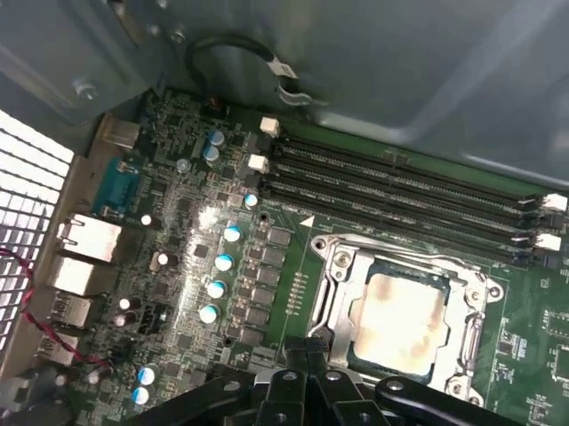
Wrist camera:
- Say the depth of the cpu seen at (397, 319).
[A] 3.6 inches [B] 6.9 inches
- B
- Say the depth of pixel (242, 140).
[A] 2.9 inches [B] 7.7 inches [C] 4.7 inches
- B
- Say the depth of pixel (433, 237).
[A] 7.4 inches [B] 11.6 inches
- A
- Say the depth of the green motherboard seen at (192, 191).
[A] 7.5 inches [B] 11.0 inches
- A
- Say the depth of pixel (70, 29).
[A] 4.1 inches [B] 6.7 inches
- A
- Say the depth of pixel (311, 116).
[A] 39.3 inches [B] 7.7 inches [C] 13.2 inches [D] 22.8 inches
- B
